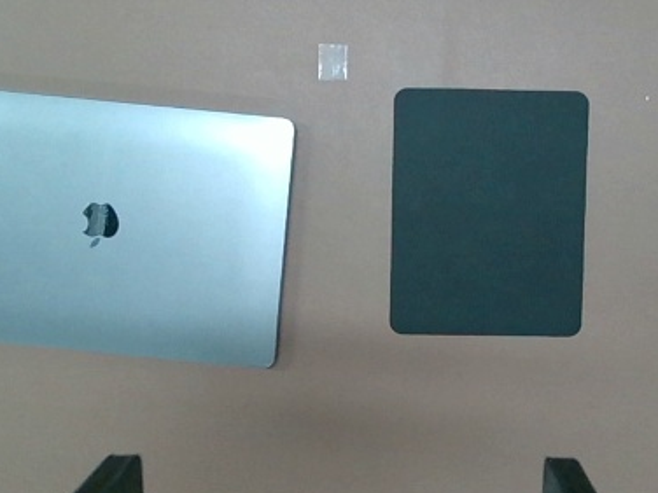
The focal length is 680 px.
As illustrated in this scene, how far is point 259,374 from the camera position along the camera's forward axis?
1.948 ft

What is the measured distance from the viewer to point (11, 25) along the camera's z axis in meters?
0.584

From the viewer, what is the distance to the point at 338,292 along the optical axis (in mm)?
581

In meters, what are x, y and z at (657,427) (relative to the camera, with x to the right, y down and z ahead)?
(0.284, 0.157, 0.569)

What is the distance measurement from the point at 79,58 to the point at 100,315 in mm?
217

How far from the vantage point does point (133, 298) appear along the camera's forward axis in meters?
0.588

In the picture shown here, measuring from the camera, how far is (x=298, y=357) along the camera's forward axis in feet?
1.934

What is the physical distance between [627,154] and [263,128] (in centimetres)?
30.6

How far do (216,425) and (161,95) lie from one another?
28.6 cm

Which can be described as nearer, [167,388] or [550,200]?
[550,200]

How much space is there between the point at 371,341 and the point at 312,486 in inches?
5.44

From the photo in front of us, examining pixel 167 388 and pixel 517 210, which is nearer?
pixel 517 210

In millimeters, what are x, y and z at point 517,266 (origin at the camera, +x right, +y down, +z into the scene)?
(160, 17, 566)

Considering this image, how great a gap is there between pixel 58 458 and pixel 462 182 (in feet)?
1.390

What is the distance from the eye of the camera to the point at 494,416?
1.903ft

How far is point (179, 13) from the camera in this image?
57.0 centimetres

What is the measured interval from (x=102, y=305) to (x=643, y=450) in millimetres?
479

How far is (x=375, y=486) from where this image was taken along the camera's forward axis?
0.595 m

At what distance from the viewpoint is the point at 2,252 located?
593 millimetres

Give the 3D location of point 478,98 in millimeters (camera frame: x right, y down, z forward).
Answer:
(125, -124, 555)
